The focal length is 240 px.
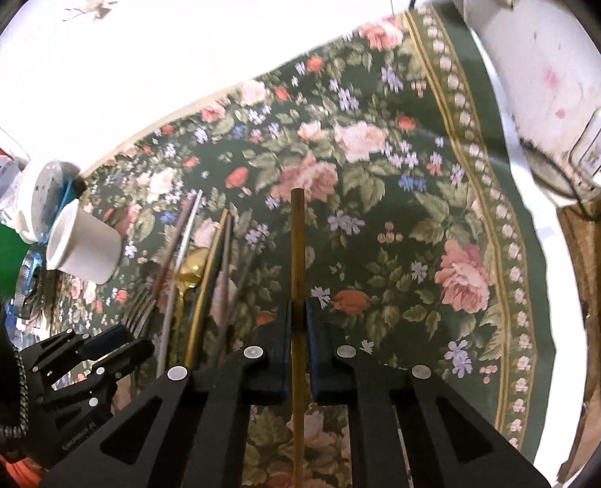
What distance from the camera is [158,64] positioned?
228 mm

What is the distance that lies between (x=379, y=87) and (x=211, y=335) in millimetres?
290

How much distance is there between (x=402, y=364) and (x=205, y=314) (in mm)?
164

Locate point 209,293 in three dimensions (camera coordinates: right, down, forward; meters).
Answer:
(-0.080, 0.044, 0.200)

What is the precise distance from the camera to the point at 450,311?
14.4 centimetres

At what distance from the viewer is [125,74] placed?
22.3 centimetres

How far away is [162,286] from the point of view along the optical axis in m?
0.22

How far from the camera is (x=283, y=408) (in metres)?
0.14

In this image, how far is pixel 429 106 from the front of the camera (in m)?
0.18

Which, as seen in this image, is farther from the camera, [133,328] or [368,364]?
[133,328]

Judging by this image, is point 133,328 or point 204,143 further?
point 204,143

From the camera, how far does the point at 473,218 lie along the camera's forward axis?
162 mm

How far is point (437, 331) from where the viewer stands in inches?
5.60

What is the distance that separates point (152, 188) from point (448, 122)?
373 mm

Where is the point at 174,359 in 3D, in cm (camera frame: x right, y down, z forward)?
(-11.8, 10.9, 18.5)

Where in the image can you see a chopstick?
(297, 237)

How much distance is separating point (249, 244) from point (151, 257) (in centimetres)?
13.3

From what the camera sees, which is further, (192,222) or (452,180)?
(192,222)
